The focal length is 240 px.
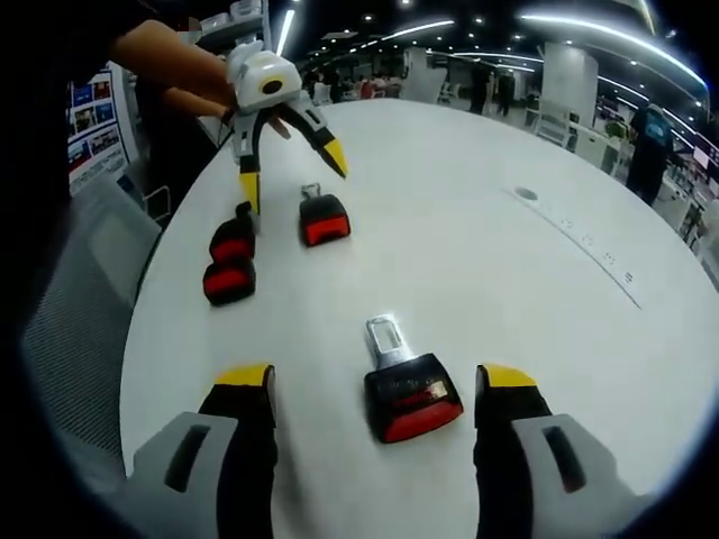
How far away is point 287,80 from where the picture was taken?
7.27 inches

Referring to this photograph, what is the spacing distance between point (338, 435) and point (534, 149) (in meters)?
0.818

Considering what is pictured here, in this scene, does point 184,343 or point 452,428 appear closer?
point 452,428

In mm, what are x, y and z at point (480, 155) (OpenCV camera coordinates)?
(260, -251, 452)

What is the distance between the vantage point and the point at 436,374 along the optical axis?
11.7cm

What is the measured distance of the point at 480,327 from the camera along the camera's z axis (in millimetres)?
172

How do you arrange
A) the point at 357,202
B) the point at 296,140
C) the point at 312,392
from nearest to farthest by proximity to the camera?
the point at 312,392 → the point at 357,202 → the point at 296,140

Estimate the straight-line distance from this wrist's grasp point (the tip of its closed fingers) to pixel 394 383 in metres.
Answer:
0.014

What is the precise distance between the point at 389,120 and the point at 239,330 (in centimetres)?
76.9

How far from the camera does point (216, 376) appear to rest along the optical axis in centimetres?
15.0

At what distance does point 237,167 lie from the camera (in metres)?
0.523

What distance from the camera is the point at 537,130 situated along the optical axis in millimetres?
1880

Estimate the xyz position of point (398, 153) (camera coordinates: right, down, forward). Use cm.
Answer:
(7.0, -24.1, 46.3)

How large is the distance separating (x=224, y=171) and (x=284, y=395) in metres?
0.620

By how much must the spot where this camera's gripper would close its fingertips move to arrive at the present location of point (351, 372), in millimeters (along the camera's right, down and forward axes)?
(-14, 13, 30)

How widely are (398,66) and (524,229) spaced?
5.731m

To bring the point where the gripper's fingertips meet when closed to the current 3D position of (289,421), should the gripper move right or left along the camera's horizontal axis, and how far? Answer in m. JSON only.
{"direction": "left", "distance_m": 0.055}

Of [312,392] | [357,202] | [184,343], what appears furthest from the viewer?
[357,202]

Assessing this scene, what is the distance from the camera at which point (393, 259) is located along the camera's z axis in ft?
0.774

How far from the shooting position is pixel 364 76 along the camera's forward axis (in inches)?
164.73

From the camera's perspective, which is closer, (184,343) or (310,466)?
(310,466)

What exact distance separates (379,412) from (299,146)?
2.137ft

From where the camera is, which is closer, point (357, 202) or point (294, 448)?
point (294, 448)

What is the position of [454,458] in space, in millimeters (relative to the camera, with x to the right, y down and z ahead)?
(55, 120, 103)

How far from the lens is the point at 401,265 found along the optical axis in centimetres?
22.9

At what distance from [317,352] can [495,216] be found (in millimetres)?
279

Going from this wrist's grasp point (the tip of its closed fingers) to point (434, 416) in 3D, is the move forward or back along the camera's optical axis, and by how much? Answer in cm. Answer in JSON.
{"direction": "back", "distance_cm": 2.2}
